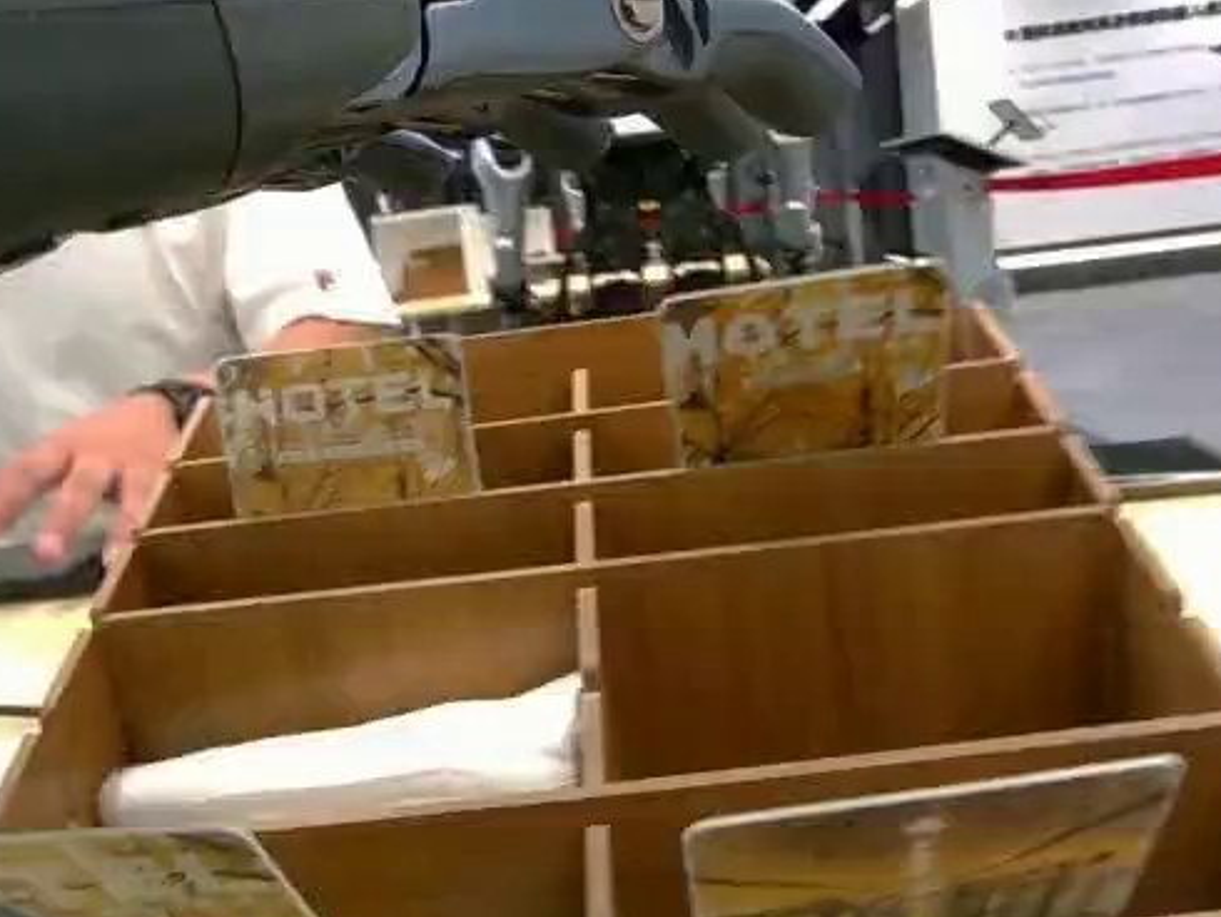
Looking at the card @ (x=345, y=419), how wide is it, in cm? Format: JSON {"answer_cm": 3.3}
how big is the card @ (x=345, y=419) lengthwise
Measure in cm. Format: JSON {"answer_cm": 5.2}
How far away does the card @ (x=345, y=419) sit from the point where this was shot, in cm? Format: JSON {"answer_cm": 22.3}
